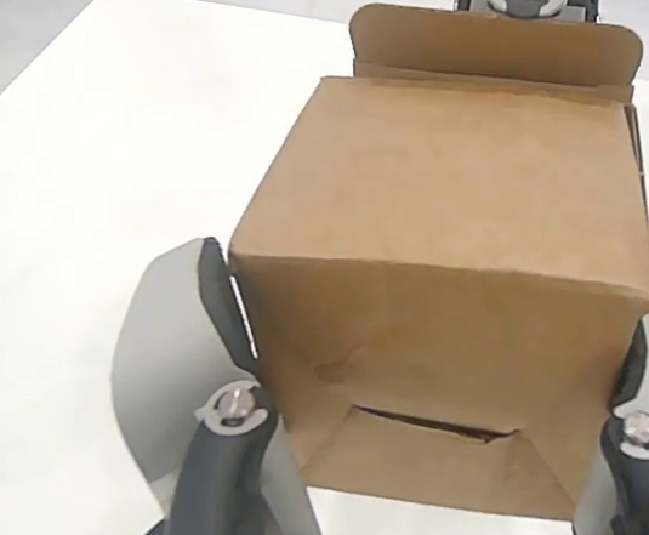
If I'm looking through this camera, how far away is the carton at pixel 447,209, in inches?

4.1 in.

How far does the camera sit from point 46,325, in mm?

362 mm.

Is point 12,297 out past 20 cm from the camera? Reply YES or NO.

YES.

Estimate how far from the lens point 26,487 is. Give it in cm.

29.9 cm.

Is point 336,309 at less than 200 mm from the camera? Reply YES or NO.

YES.

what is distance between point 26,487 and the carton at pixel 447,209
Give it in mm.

279 mm.

